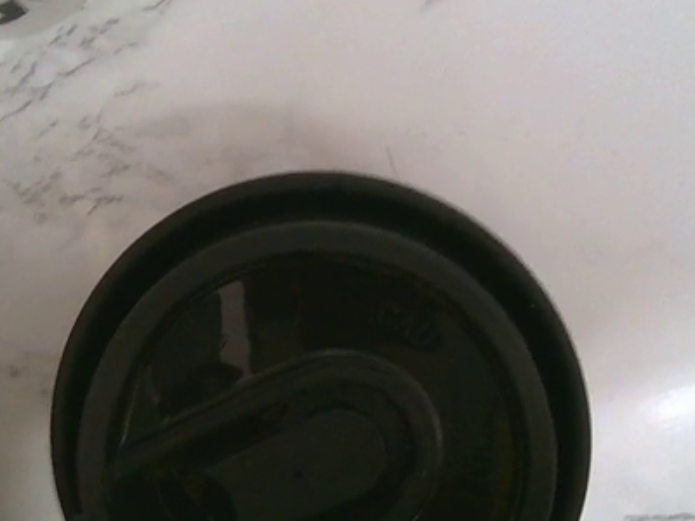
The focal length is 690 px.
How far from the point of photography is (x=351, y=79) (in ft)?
0.53

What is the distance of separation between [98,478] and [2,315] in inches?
2.67

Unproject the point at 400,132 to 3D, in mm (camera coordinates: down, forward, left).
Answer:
(-29, 163, -12)

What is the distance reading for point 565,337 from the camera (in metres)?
0.11

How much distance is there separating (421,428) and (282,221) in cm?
3.9

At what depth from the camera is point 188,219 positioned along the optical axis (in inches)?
4.38

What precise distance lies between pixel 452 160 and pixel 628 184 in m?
0.04

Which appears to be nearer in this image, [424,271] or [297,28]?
[424,271]

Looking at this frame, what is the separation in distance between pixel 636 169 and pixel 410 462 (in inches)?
3.94

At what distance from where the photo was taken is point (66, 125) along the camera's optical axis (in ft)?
0.51

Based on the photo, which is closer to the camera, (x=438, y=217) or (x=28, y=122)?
(x=438, y=217)

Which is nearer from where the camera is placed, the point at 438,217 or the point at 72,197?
the point at 438,217

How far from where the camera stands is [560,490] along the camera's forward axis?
0.11m

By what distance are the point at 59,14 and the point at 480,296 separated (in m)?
0.11

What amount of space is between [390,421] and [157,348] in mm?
38

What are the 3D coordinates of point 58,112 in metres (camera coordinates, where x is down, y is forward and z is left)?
(-0.033, 0.154, 0.065)

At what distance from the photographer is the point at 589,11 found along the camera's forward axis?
0.549 feet

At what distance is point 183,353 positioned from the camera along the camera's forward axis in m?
0.10

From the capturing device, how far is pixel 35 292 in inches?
6.03

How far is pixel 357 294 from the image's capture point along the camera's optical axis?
105 mm

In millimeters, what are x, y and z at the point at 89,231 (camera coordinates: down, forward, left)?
(-7, 154, 59)
